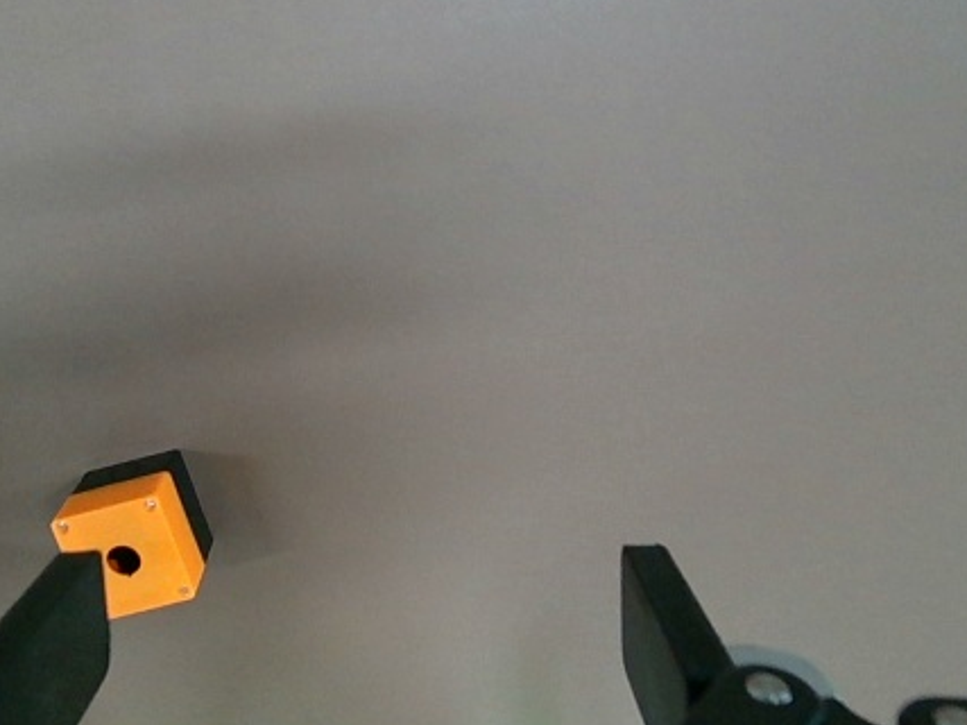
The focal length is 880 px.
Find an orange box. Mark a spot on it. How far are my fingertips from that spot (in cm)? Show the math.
Where the fingertips would meet: at (364, 560), depth ≈ 16.4 cm
Orange box: at (132, 510), depth ≈ 55.0 cm
Ahead = object depth − fingertip depth = 55.0 − 16.4 = 38.6 cm
Right of the fingertips ≈ -17.1 cm
Down from the fingertips ≈ 11.0 cm
Straight-line distance = √(ahead² + right² + down²) = √(38.6² + (-17.1)² + 11.0²) = 43.6 cm
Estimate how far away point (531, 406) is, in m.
0.607
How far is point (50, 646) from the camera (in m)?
0.126
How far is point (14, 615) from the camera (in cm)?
14.1
